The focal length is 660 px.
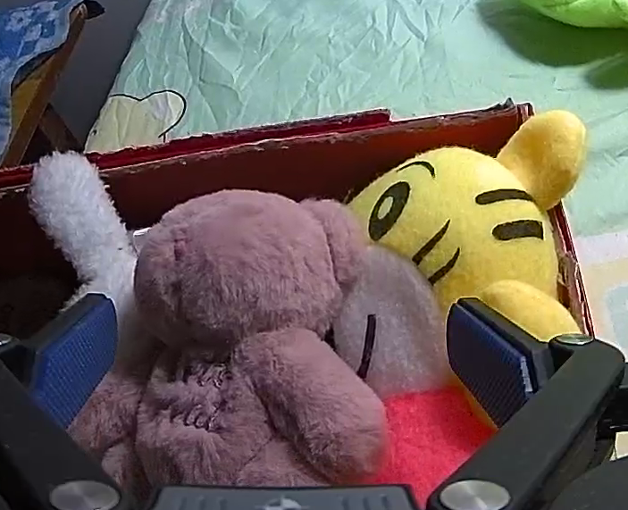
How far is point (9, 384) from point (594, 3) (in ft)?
1.309

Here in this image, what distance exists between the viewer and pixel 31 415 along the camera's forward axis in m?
0.074

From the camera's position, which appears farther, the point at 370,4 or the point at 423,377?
the point at 370,4

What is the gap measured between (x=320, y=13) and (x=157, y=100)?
0.141 meters

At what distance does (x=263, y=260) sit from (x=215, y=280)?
0.014 metres

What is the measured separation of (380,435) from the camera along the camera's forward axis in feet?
0.570

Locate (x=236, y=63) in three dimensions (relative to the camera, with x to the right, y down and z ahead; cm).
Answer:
(-5.7, -14.0, 47.8)

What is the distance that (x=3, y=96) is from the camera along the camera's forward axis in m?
0.509

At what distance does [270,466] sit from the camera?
17.2cm

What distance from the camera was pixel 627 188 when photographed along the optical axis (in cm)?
35.1

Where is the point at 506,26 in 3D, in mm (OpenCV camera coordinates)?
(139, -158, 442)

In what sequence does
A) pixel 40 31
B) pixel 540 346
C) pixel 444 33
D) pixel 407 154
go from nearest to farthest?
pixel 540 346 → pixel 407 154 → pixel 444 33 → pixel 40 31

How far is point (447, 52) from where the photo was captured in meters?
0.441

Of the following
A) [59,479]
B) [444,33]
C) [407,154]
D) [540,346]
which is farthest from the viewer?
[444,33]

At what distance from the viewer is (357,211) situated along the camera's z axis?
0.230 meters

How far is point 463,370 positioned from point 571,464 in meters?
0.058

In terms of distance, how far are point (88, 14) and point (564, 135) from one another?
0.587 metres

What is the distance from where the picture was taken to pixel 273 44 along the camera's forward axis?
18.94 inches

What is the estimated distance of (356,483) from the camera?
0.173m

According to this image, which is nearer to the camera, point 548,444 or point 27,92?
point 548,444

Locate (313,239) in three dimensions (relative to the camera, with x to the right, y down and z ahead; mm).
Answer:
(0, -4, 198)

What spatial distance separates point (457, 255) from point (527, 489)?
0.129 m

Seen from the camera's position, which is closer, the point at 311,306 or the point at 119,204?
the point at 311,306
